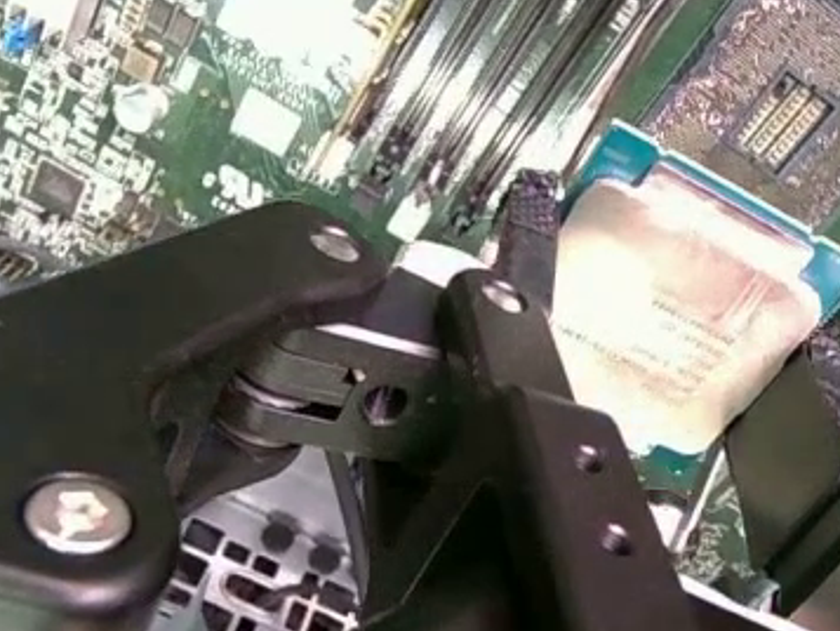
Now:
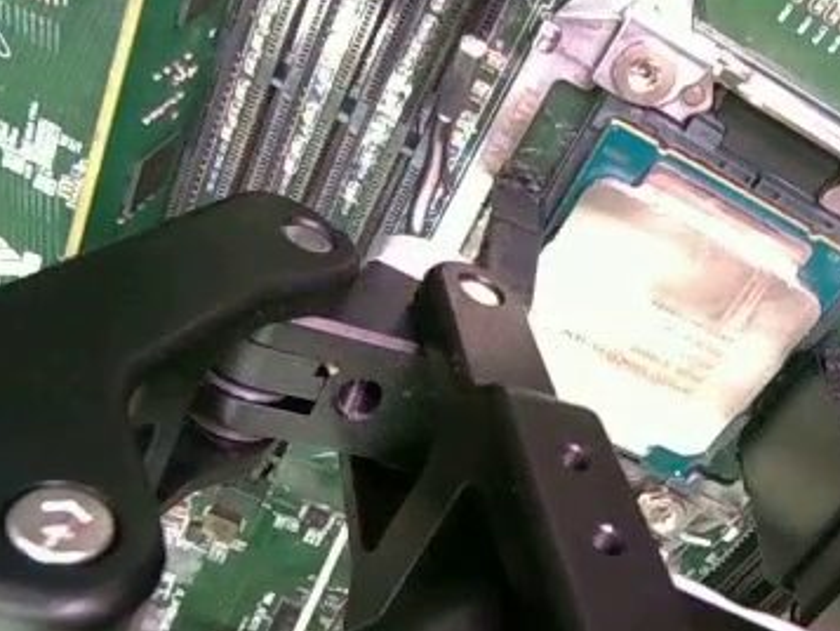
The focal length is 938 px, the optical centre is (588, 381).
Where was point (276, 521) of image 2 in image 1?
hidden
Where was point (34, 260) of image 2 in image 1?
[301, 45]
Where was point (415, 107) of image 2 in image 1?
out of view
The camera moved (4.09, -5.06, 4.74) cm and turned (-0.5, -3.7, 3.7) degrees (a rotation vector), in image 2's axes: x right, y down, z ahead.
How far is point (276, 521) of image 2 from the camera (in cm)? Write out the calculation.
In image 1: hidden, so can't triangulate
Estimated depth ~ 19.3 cm
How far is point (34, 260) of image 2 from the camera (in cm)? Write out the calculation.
In image 1: (301, 45)
Lens distortion: small
Corrected for the turn = (301, 45) rotated by (0.5, 3.7, -3.7) degrees = (344, 59)
Parallax in x = 344 - 34 = 310 px
Pixels from centre = 344 - 588 = -244 px
Depth = (focal length * move right - pixels from centre * move ahead) / parallax = (938 * 4.09 - (-244) * 4.74) / 310 = (3836.42 - (-1156.56)) / 310 = 4992.98 / 310 = 16.1 cm
